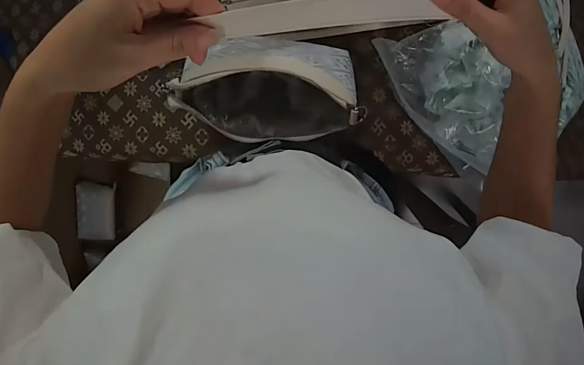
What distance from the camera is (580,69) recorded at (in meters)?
0.499

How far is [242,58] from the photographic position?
0.389 m

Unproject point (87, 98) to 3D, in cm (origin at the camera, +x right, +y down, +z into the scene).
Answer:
(-32.0, -12.7, 52.5)

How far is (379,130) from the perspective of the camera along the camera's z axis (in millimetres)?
556

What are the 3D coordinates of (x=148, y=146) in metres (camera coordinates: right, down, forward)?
(-0.217, -0.053, 0.547)

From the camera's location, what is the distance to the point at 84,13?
17.7cm

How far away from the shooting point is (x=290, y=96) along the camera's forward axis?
0.414 m

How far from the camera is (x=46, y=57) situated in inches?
7.16

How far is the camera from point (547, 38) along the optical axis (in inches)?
8.62

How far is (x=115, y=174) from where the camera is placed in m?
1.275

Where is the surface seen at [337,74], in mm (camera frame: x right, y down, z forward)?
(54, -122, 426)

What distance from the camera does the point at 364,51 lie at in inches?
20.86
